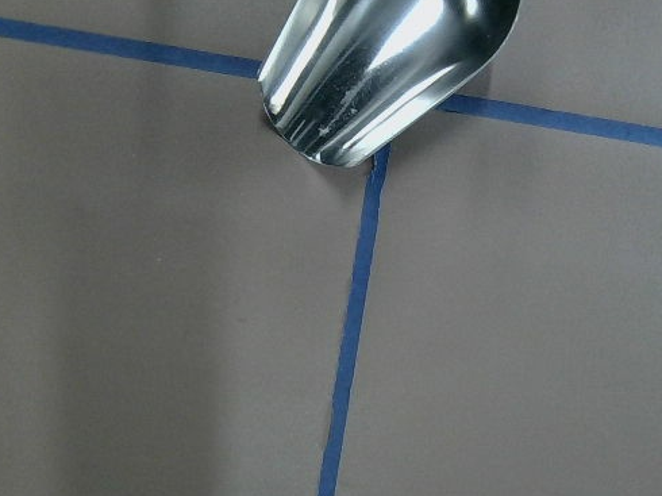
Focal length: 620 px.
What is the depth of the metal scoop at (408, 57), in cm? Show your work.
True size: about 11.4 cm
Endpoints: (268, 57), (491, 57)
Apparent size = 491 - 268 = 223 px
Depth = focal length * true size / apparent size = 620 * 11.4 / 223 = 31.7 cm
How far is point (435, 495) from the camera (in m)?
0.369
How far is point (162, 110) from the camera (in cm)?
34.0
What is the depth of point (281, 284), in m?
0.353
